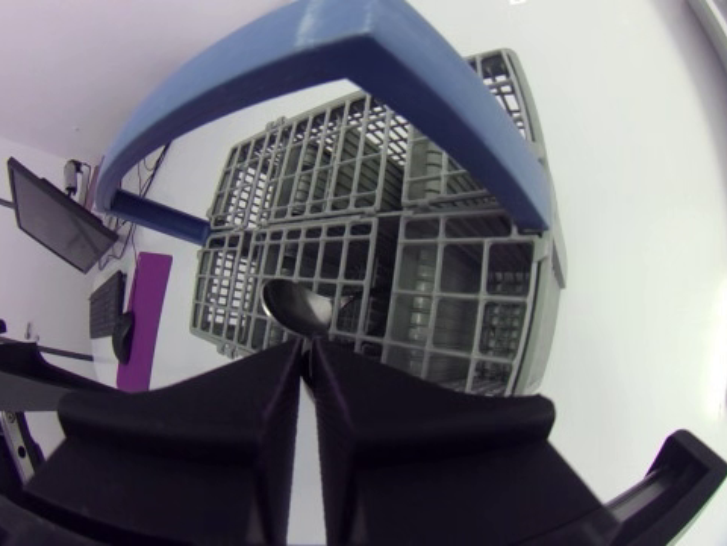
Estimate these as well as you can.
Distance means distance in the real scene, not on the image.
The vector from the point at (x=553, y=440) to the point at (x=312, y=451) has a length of 205 millimetres.
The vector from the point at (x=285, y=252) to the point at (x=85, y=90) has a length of 1395 millimetres.
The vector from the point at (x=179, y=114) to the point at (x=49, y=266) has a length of 2742 millimetres.
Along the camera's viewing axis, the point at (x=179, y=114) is 61 millimetres out.
